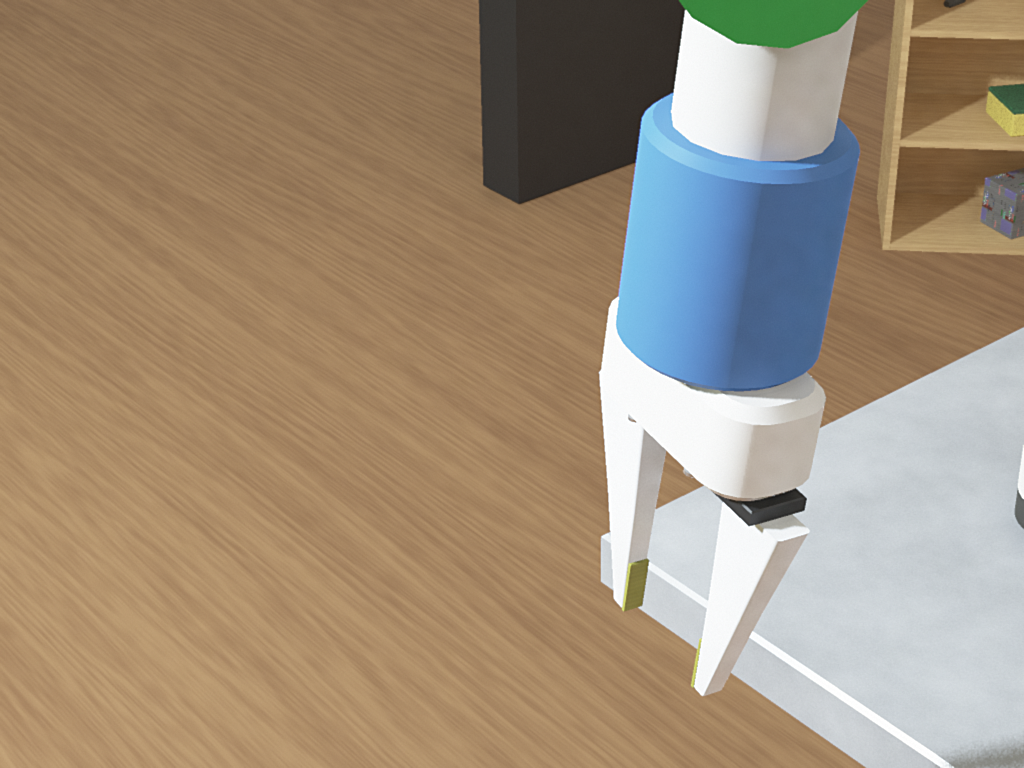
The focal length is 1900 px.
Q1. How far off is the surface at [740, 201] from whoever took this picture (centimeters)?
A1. 54.9

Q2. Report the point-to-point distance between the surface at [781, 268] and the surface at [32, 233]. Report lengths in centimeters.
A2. 220.6

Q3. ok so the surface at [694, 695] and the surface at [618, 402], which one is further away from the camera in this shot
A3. surface at [694, 695]

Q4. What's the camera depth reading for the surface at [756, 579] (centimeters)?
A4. 60.9

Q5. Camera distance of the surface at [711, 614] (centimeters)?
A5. 63.9

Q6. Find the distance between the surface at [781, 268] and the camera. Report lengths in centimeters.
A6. 56.2

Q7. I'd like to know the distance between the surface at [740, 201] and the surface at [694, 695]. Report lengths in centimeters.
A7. 127.4

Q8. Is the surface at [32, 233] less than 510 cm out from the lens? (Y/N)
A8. Y.

